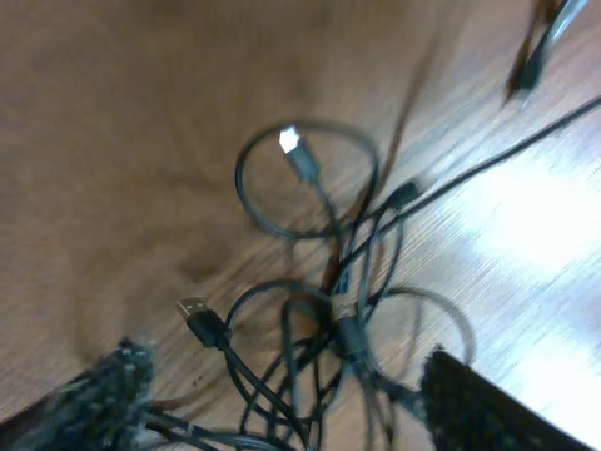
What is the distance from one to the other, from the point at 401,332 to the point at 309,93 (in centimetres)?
14.5

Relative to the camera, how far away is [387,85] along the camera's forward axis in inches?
8.86

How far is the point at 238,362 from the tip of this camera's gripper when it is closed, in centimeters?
12.2

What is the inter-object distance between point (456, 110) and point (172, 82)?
0.16 m

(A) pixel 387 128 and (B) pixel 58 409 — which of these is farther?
(A) pixel 387 128

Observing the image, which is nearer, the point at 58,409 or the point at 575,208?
the point at 58,409

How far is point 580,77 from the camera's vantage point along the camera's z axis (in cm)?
26.6

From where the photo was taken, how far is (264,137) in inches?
8.15

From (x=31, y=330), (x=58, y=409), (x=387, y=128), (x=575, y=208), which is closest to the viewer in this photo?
(x=58, y=409)

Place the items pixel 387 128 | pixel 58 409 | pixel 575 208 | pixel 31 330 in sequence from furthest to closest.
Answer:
pixel 575 208, pixel 387 128, pixel 31 330, pixel 58 409

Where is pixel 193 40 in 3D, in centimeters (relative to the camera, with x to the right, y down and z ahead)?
(-5.1, -8.9, 19.3)

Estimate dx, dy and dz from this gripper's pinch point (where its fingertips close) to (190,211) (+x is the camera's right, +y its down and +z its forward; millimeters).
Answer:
(-51, -41, 104)

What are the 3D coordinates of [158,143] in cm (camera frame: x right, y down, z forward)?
(-6.8, -3.9, 19.2)

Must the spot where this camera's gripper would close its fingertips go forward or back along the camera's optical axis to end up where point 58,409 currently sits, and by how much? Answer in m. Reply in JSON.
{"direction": "back", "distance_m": 0.032}

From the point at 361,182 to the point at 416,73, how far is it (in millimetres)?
70

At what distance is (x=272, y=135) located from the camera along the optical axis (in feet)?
0.68

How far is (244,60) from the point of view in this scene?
7.92 inches

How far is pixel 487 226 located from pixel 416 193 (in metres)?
0.06

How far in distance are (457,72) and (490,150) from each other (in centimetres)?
5.1

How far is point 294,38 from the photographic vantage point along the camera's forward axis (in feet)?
0.68

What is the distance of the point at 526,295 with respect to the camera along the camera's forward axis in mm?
266

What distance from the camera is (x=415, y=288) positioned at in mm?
240

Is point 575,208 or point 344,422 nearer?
point 344,422

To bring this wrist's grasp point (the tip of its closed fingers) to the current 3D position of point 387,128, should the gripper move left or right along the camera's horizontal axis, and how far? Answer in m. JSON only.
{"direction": "right", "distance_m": 0.051}

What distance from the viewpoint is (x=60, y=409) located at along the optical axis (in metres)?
0.06

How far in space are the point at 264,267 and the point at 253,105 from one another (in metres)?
0.08

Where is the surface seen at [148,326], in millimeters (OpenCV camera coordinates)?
(-74, 49, 197)
